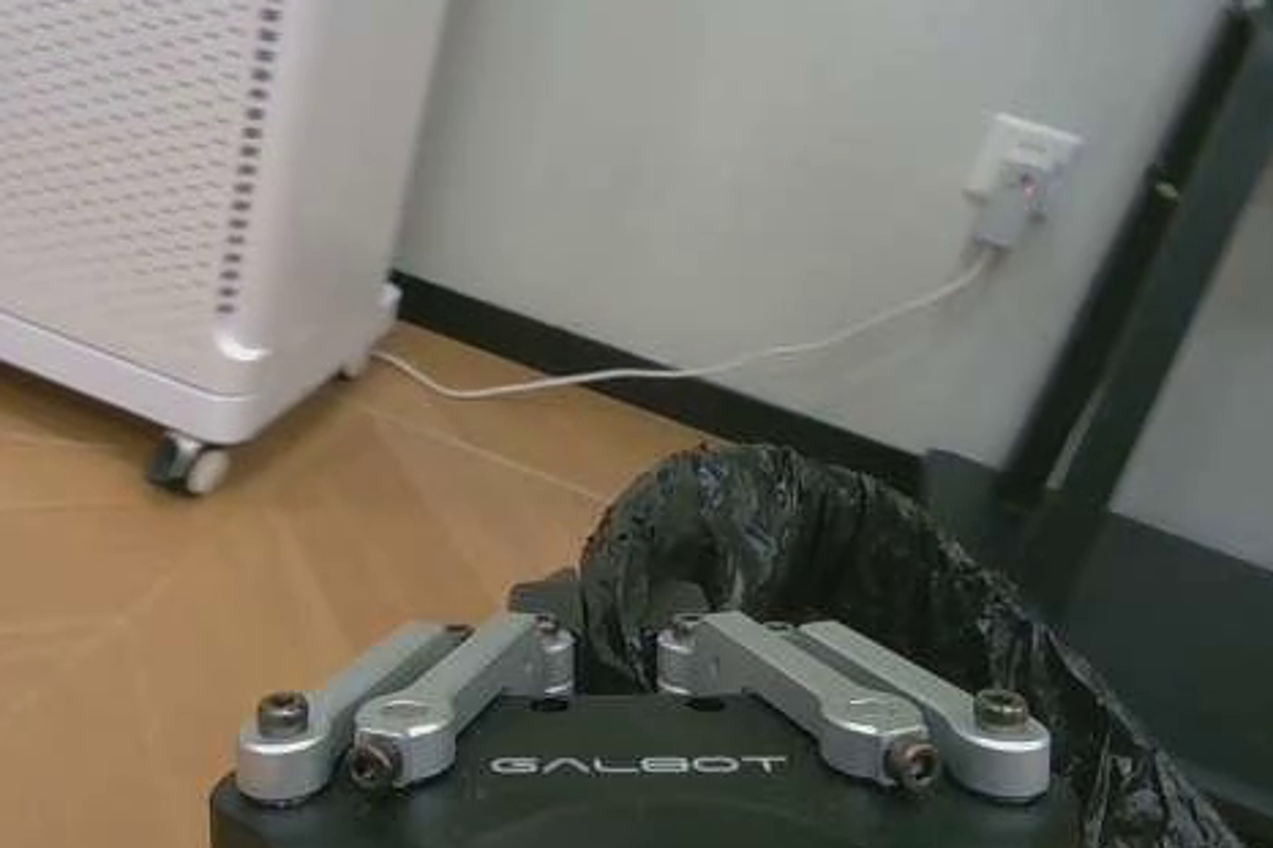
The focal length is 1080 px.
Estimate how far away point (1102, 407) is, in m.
0.849
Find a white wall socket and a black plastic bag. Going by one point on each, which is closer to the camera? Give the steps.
White wall socket: at (1020, 143), depth: about 107.2 cm
Black plastic bag: at (791, 538), depth: about 26.9 cm
Compare the depths: 26.9 < 107.2
Closer: black plastic bag
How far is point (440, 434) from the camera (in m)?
1.104
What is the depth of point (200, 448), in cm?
86.8
